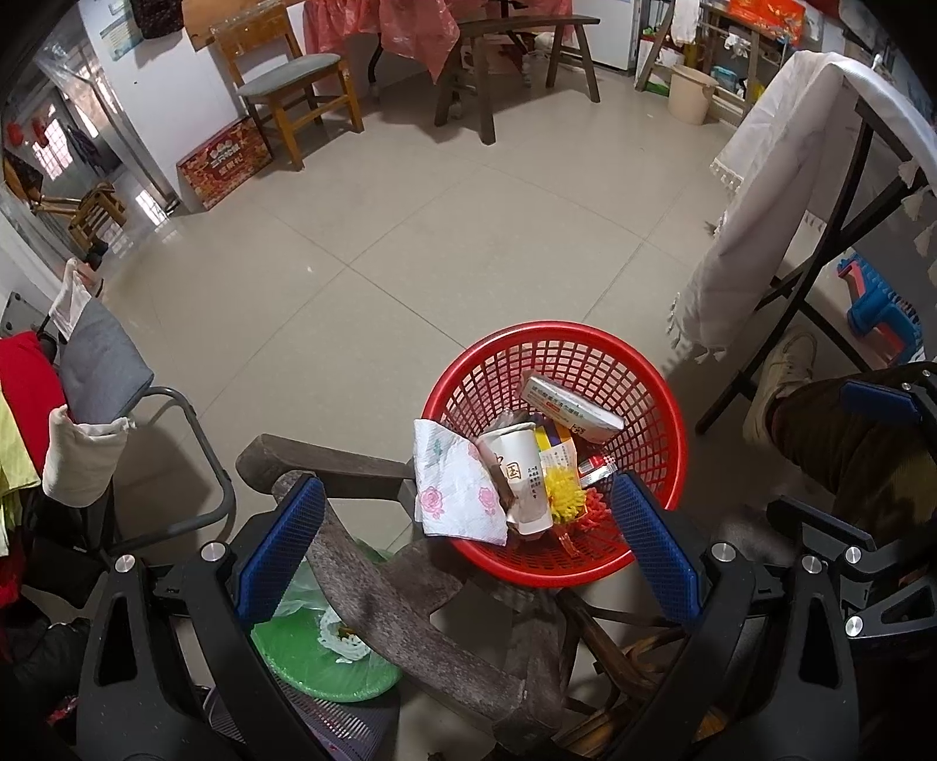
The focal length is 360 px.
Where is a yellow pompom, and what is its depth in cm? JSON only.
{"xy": [566, 497], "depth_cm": 27.9}
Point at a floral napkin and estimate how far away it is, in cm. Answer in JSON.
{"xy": [457, 486], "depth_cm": 25.2}
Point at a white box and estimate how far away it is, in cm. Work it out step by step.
Position in the image: (570, 406)
Endpoints: (521, 385), (616, 434)
Apparent size = √((616 - 521)² + (434 - 385)²) = 107 px
Physical size ≈ 10.2 cm
Distance from the camera = focal length × physical size / apparent size = 360 × 10.2 / 107 = 34.3 cm
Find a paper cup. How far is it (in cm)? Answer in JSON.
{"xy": [518, 473], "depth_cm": 26.5}
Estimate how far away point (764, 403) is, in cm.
44.7
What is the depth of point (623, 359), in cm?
28.6
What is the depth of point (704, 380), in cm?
72.2
